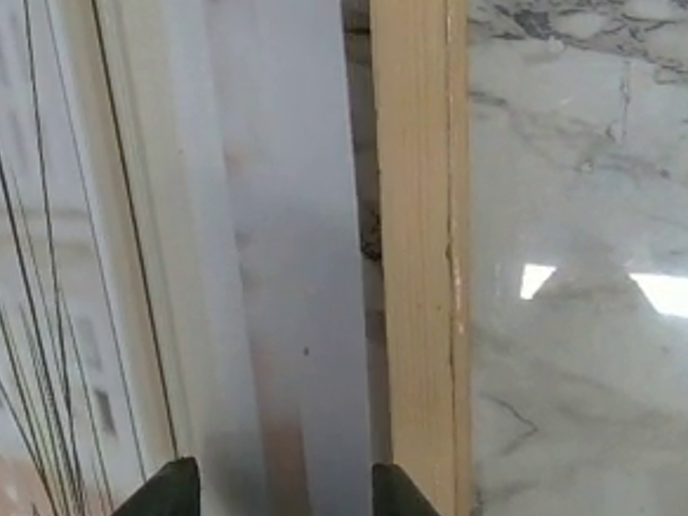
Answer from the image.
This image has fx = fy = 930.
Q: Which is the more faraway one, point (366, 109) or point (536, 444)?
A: point (536, 444)
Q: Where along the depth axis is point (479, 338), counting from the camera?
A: about 22.5 centimeters
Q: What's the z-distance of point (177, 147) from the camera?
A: about 19.7 centimeters
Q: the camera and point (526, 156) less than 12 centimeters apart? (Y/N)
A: N
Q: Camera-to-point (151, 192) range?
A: about 20.2 centimeters
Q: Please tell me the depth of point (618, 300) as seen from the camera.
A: about 22.0 centimeters
